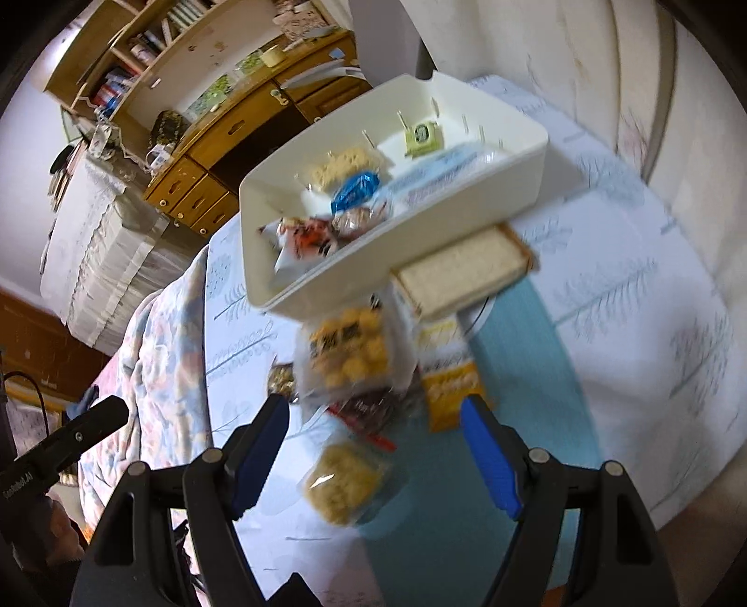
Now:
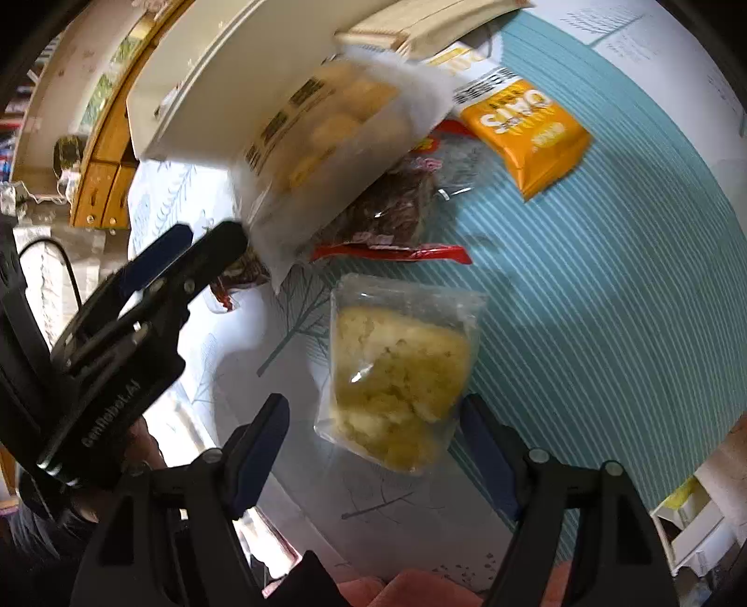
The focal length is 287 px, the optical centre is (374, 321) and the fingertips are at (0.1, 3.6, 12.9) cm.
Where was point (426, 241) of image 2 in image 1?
[379, 432]
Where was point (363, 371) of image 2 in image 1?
[328, 476]
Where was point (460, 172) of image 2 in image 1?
[409, 406]
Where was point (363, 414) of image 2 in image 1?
[320, 492]
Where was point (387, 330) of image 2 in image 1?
[345, 461]
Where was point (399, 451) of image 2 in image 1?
[330, 512]
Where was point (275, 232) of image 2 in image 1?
[310, 399]
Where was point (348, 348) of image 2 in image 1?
[325, 463]
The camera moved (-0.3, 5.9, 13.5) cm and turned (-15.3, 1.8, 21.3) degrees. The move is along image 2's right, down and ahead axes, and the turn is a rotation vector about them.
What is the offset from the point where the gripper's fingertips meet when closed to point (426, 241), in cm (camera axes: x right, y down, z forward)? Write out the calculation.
Same point in image 1: (379, 432)
Lens distortion: too large to triangulate
Depth: about 13.2 cm
Right of the camera: about 2.5 cm
Down from the camera: about -3.8 cm
From the fingertips = (right, down, depth) - fingertips = (2.5, -3.8, 13.2) - (0.1, 3.6, 12.9) = (2.4, -7.4, 0.3) cm
Between the fingers? no
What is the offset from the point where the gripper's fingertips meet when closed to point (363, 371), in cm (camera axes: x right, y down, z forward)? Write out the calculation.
Same point in image 1: (328, 476)
Lens distortion: too large to triangulate
Depth: about 12.0 cm
Right of the camera = (x - centre x) * depth / focal length = (363 - 374) * 12.0 / 287 = -0.5 cm
Down from the camera = (y - centre y) * depth / focal length = (371 - 321) * 12.0 / 287 = 2.1 cm
From the fingertips = (right, down, depth) - fingertips = (-0.5, 2.1, 12.0) - (0.1, 3.6, 12.9) = (-0.6, -1.5, -0.9) cm
Between the fingers? maybe
